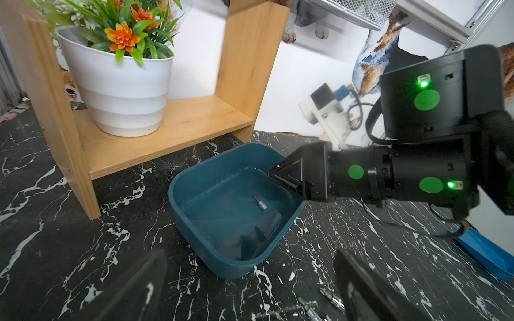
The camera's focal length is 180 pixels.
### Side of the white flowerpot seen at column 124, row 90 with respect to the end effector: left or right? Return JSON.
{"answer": "left"}

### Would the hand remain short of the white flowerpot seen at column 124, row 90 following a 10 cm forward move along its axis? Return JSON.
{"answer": true}

